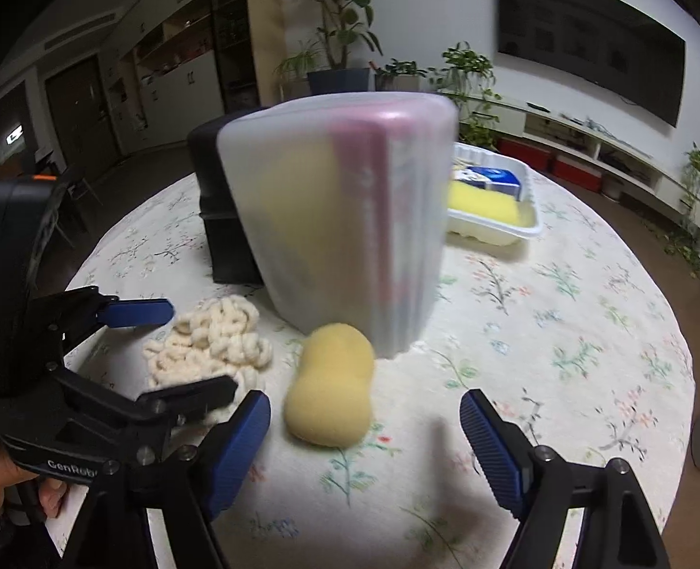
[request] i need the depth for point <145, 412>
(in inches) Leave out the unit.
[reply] 3.5
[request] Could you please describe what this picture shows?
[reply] The picture shows robotic grippers over a round table with a floral cloth, on which rest a translucent container, a black object, a white tray and other small items, in a room with plants and a wall-mounted screen.
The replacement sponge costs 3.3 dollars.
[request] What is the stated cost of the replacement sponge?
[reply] 3.3 dollars
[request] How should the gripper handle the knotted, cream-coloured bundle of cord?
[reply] It should close gently around the thick part of the bundle so that the loops do not slip or snag.
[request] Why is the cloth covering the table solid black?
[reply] The cloth is not solid black; it is white with a floral pattern.
